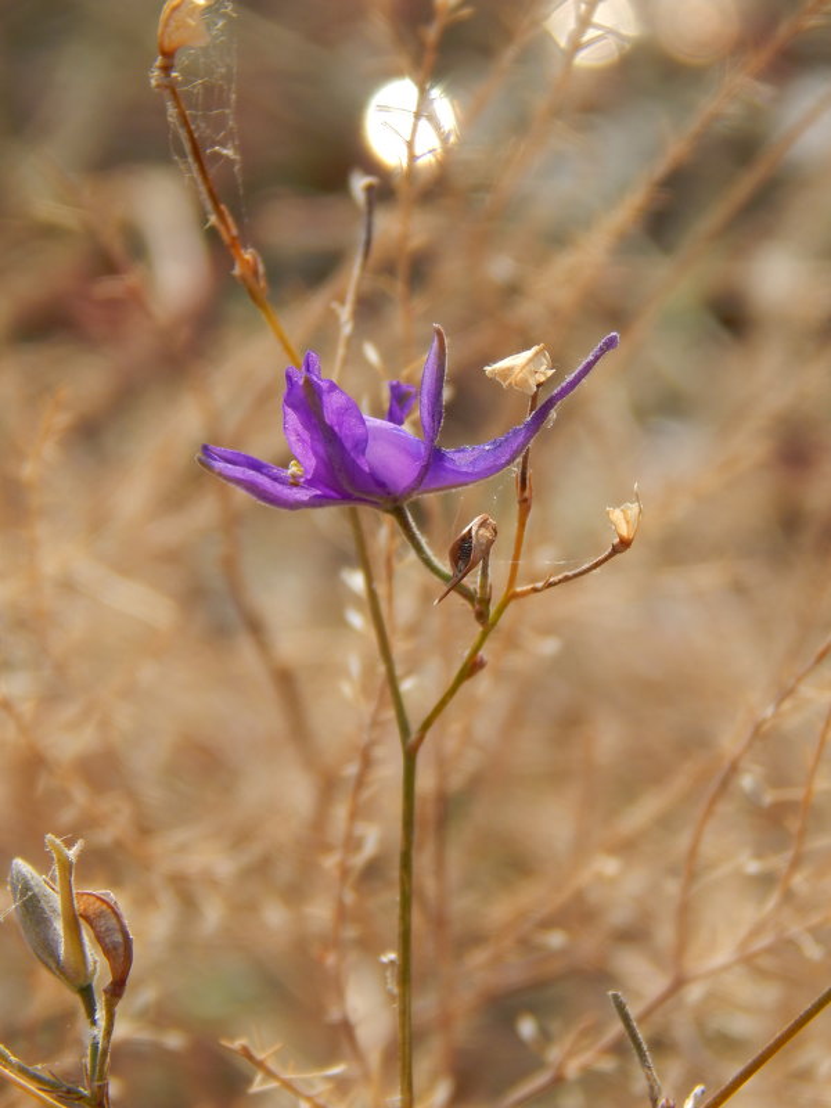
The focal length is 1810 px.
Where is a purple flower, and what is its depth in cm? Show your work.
Pixel: (374, 443)
Edge pixels: (208, 468), (615, 344)
Size in pixels = sqrt((615 - 208)^2 + (468 - 344)^2) = 425 px
Actual size ≈ 2.9 cm
Depth = focal length * actual size / size in pixels = 1810 * 2.9 / 425 = 12.4 cm
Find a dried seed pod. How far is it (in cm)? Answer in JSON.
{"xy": [108, 936], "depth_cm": 12.5}
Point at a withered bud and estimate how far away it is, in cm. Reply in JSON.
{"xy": [51, 923], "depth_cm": 12.6}
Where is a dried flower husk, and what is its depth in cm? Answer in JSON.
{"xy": [522, 370], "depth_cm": 11.9}
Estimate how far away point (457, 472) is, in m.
0.12
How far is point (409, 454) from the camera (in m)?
0.12
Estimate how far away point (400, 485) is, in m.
0.12
